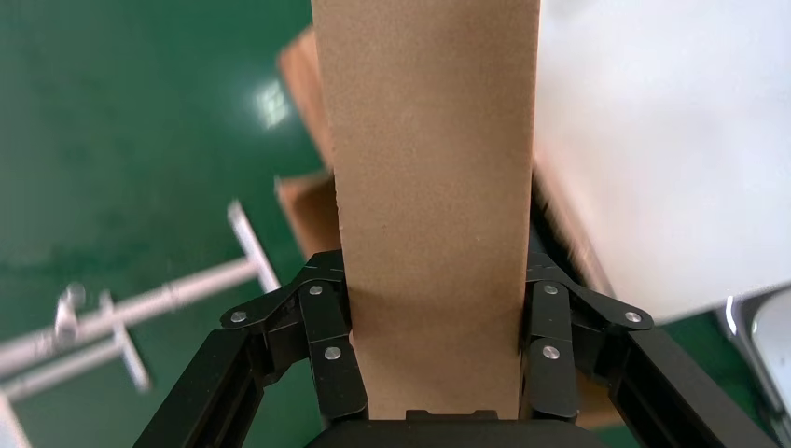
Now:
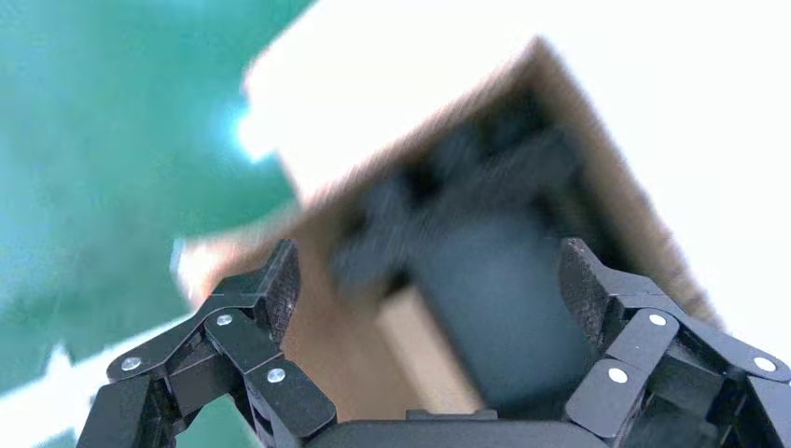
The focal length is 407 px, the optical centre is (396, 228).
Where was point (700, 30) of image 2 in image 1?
[612, 38]
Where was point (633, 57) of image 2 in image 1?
[569, 54]
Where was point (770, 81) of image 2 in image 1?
[652, 74]
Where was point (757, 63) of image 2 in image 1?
[645, 61]
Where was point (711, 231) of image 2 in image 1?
[616, 172]
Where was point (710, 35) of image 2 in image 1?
[617, 42]
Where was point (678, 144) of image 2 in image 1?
[597, 113]
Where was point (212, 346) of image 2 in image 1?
on the gripper
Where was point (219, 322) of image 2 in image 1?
on the gripper
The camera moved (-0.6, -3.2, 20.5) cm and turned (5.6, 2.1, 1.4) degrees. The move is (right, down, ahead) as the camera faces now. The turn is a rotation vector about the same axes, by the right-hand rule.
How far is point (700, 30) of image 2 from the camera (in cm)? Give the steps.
Same point in image 1: (612, 38)
Lens distortion: small
Without the rotation = (612, 38) rotated by (-5.6, -2.1, -1.4) degrees = (581, 83)
Disparity in x = 581 - 700 = -119 px
Pixels from centre = 581 - 396 = 185 px
Depth = (focal length * move right - pixels from centre * move ahead) / disparity = (407 * (-0.6) - 185 * 20.5) / (-119) = (-244.2 - 3792.5) / (-119) = -4036.7 / (-119) = 33.9 cm
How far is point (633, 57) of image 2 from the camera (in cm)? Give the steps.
Same point in image 1: (569, 54)
Lens distortion: small
Without the rotation = (569, 54) rotated by (-5.6, -2.1, -1.4) degrees = (542, 98)
Disparity in x = 542 - 633 = -91 px
Pixels from centre = 542 - 396 = 146 px
Depth = (focal length * move right - pixels from centre * move ahead) / disparity = (407 * (-0.6) - 146 * 20.5) / (-91) = (-244.2 - 2993) / (-91) = -3237.2 / (-91) = 35.6 cm
